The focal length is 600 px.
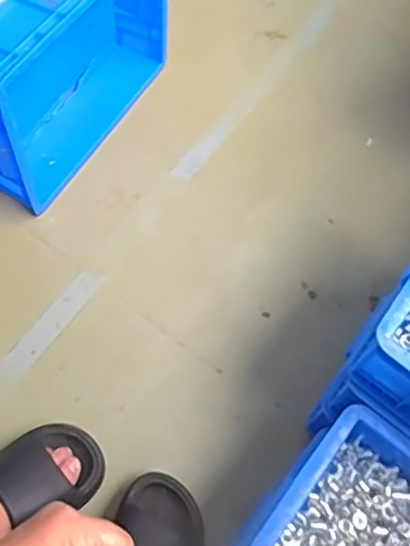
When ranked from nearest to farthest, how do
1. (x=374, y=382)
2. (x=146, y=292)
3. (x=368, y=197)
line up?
(x=374, y=382), (x=146, y=292), (x=368, y=197)

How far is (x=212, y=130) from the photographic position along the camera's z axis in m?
1.04

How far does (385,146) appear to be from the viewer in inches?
42.55

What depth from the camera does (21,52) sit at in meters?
0.71

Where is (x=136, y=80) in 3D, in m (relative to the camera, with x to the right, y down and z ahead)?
(-0.125, -0.354, 1.063)

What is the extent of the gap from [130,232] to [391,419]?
1.544 feet

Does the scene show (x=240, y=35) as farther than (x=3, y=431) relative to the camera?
Yes

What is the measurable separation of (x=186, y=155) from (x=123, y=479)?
0.52m

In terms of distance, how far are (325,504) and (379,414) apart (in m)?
0.10

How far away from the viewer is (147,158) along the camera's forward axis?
1008 mm

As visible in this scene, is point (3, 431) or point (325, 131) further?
point (325, 131)

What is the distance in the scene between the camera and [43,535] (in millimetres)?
401

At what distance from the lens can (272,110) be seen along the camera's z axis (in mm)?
1074

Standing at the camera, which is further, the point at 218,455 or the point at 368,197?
the point at 368,197

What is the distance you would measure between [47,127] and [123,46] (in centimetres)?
22.2

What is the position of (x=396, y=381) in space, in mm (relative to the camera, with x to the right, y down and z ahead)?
(183, 101, 638)

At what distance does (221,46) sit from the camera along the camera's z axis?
1.11m

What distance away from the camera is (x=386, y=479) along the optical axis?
670 mm

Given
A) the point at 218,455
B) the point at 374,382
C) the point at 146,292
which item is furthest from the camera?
the point at 146,292

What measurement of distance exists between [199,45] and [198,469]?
2.415 ft

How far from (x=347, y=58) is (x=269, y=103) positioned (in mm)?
206

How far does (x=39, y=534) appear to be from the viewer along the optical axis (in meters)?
0.40

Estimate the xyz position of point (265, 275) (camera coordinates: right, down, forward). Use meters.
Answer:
(0.088, 0.000, 0.945)
